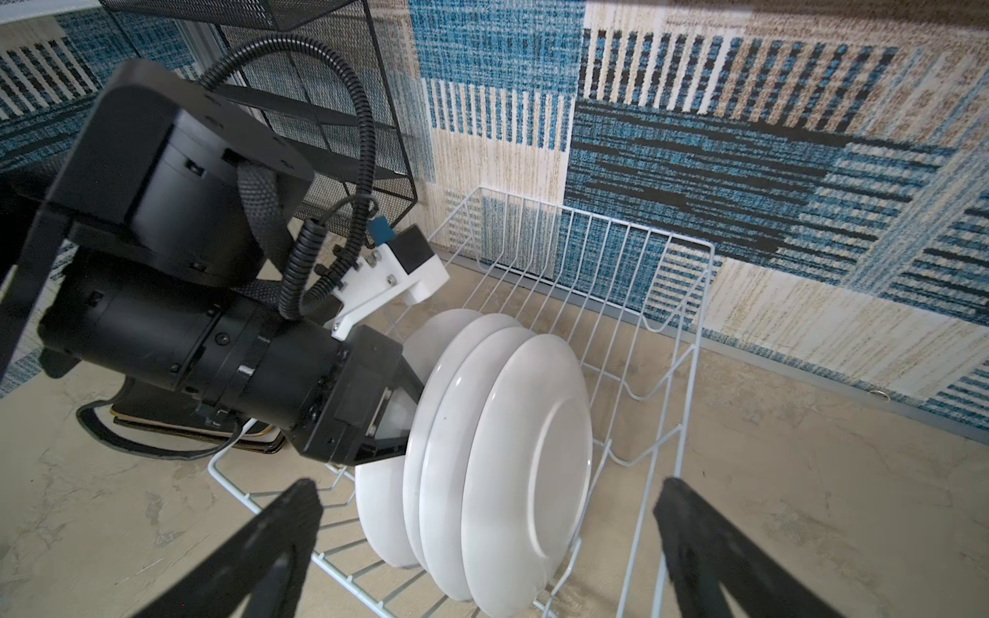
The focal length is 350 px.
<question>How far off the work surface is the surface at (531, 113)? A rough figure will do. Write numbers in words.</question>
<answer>Twenty-two centimetres.</answer>
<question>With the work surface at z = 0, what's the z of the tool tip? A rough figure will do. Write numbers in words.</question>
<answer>Twenty-eight centimetres.</answer>
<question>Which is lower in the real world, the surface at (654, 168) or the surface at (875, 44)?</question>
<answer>The surface at (654, 168).</answer>
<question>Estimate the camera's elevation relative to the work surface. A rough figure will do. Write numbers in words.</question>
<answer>Thirty-nine centimetres.</answer>
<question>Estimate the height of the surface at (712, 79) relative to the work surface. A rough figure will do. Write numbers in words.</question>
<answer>Twenty-eight centimetres.</answer>
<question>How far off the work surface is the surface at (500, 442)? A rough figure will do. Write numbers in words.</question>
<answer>Seventeen centimetres.</answer>
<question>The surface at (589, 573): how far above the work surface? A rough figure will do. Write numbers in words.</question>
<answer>Zero centimetres.</answer>
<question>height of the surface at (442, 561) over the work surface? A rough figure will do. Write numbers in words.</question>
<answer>Twelve centimetres.</answer>
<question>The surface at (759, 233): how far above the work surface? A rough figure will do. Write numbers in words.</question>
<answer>Fourteen centimetres.</answer>
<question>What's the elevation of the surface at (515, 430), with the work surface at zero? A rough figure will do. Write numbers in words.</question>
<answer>Seventeen centimetres.</answer>
